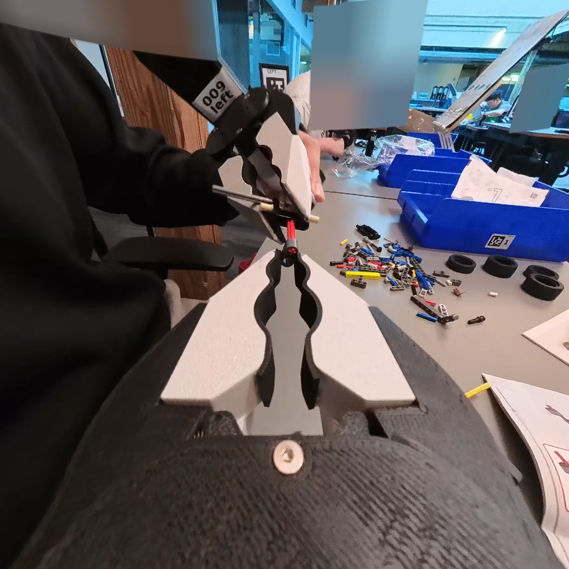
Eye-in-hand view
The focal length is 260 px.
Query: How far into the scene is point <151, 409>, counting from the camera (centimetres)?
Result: 6.3
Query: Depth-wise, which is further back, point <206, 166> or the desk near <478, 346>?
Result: desk near <478, 346>
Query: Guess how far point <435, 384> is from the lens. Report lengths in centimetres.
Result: 6.7
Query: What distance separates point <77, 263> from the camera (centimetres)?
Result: 25.1
